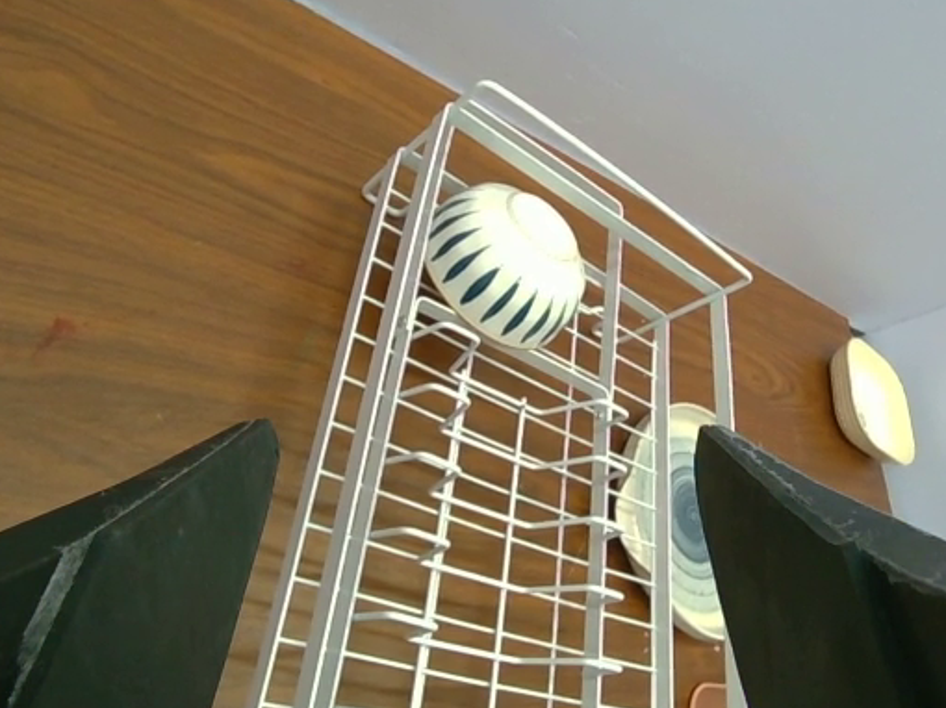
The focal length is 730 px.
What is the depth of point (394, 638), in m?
0.395
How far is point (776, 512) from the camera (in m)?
0.101
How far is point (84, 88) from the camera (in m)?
0.395
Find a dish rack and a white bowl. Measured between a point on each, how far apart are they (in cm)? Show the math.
Dish rack: pixel (462, 610), depth ≈ 43.0 cm
White bowl: pixel (503, 252), depth ≈ 41.1 cm
Difference in the image plane ≈ 21.3 cm
Depth difference = 43.0 − 41.1 = 1.9 cm
Distance = √(difference in the image plane² + depth difference²) = √(21.3² + 1.9²) = 21.4 cm
